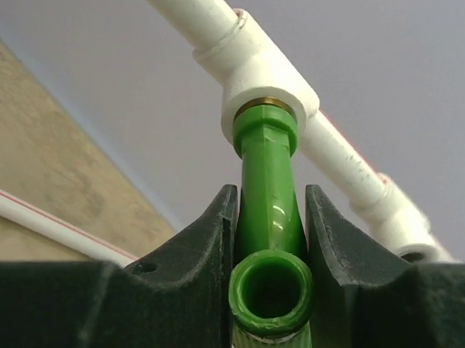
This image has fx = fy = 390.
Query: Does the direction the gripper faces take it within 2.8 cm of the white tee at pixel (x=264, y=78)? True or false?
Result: True.
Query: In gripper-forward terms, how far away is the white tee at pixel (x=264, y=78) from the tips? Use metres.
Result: 0.051 m.
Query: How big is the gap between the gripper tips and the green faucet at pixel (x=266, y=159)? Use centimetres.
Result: 1.5 cm.
